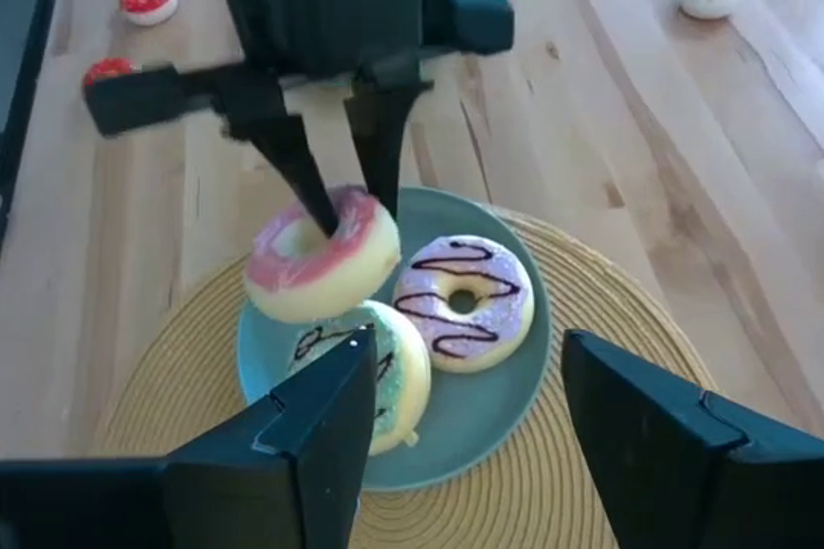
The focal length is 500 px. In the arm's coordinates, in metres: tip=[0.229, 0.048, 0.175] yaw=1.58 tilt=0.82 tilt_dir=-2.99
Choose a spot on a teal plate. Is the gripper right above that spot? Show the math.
Teal plate: pixel (481, 403)
Spot straight below the gripper: (502, 452)
Gap right in the picture ≈ -0.010 m
Gap up in the picture ≈ 0.025 m
Picture right, in the arm's axes = (cos(yaw), sin(yaw)) = (cos(1.58), sin(1.58)) = (-0.009, 1.000)
Picture up, in the arm's axes = (-sin(yaw), cos(yaw)) = (-1.000, -0.009)
Move = gap right × picture right + gap up × picture up = -0.010 × (-0.009, 1.000) + 0.025 × (-1.000, -0.009) = (-0.025, -0.010) m
New position = tip + move = (0.229, 0.048) + (-0.025, -0.010) = (0.204, 0.038) m
Length of the move = √((-0.025)² + (-0.010)²) = 0.027 m
Lined up (within 0.02 m)? 0.027 ≥ 0.02, so no
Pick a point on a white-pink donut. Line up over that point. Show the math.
White-pink donut: pixel (315, 273)
Spot straight below the gripper: (502, 452)
Gap right in the picture ≈ -0.075 m
Gap up in the picture ≈ 0.064 m
Picture right, in the arm's axes = (cos(yaw), sin(yaw)) = (cos(1.58), sin(1.58)) = (-0.009, 1.000)
Picture up, in the arm's axes = (-sin(yaw), cos(yaw)) = (-1.000, -0.009)
Move = gap right × picture right + gap up × picture up = -0.075 × (-0.009, 1.000) + 0.064 × (-1.000, -0.009) = (-0.063, -0.076) m
New position = tip + move = (0.229, 0.048) + (-0.063, -0.076) = (0.166, -0.028) m
Length of the move = √((-0.063)² + (-0.076)²) = 0.099 m
Lined up before moving (within 0.02 m)? 0.099 ≥ 0.02, so no
